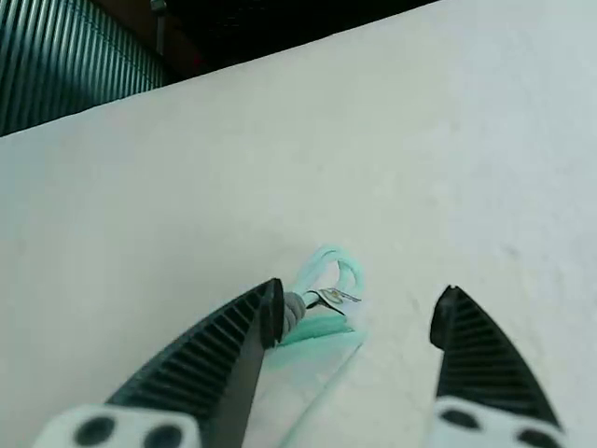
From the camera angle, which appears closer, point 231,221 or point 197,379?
point 197,379

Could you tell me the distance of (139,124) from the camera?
459 mm

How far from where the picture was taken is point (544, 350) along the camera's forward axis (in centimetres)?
30.5

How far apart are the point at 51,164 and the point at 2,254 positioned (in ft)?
0.372

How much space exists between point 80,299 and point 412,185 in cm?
34.3

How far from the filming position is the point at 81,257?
1.436ft

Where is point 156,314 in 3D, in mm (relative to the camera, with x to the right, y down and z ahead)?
(-143, 84, 396)

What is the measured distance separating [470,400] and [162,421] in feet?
0.192

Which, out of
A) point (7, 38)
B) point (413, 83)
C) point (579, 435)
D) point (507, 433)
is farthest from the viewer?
point (7, 38)

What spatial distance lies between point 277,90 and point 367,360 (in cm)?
26.8

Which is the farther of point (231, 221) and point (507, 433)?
point (231, 221)

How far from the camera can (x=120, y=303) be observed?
41.0cm

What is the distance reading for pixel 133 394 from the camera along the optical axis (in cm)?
8.3

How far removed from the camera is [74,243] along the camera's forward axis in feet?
1.461

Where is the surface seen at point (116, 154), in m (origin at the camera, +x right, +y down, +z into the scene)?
(-0.209, -0.076, 0.458)

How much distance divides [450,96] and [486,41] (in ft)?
0.192

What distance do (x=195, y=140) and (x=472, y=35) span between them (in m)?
0.280

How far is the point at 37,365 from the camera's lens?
42.1 cm

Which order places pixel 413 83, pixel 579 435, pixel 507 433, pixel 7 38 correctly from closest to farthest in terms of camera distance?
1. pixel 507 433
2. pixel 579 435
3. pixel 413 83
4. pixel 7 38

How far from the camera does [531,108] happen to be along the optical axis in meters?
0.345

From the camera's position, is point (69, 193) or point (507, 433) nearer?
point (507, 433)

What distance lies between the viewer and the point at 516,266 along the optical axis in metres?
0.321

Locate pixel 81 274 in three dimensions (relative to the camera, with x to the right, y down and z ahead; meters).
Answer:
(-0.232, 0.052, 0.432)
